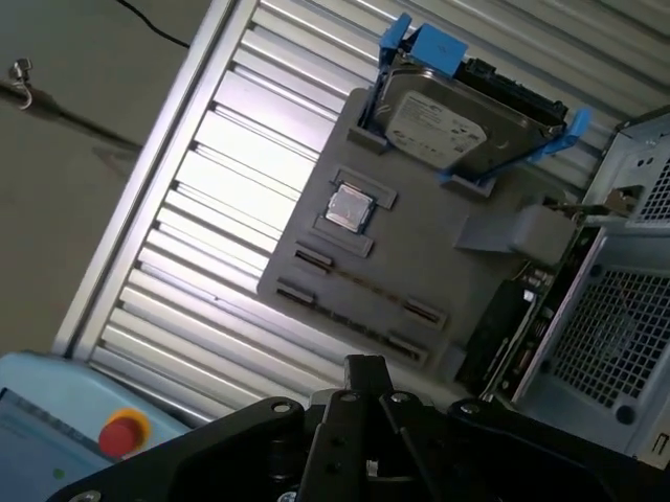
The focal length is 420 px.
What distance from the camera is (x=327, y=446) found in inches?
3.45

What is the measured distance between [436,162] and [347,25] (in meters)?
0.15

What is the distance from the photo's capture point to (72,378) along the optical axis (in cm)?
34.0

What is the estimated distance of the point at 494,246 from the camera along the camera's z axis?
0.906 feet

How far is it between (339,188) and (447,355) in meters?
0.17

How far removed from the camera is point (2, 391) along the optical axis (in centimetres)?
33.9

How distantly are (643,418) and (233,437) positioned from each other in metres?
0.23

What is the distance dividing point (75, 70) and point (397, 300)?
1.22 metres

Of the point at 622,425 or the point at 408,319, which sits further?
the point at 408,319

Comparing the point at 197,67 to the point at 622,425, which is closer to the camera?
the point at 622,425

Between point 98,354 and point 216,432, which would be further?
point 98,354

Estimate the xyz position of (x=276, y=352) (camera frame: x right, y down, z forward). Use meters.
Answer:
(-0.054, 0.089, 0.378)

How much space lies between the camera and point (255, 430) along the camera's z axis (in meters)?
0.10

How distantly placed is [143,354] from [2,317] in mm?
1109

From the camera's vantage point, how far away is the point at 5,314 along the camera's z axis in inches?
45.81

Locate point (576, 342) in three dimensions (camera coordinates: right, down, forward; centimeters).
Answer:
(17.2, 6.2, 29.4)

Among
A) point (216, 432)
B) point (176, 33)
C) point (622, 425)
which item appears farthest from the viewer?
point (176, 33)

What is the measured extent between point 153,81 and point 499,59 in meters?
1.05

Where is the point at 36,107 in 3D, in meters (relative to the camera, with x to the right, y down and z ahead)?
(-0.331, -0.164, 0.451)

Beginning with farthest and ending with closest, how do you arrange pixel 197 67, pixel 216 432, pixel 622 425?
pixel 197 67 > pixel 622 425 > pixel 216 432

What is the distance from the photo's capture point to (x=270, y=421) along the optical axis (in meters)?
0.10

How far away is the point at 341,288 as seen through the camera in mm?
366

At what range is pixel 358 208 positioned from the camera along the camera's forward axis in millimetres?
355
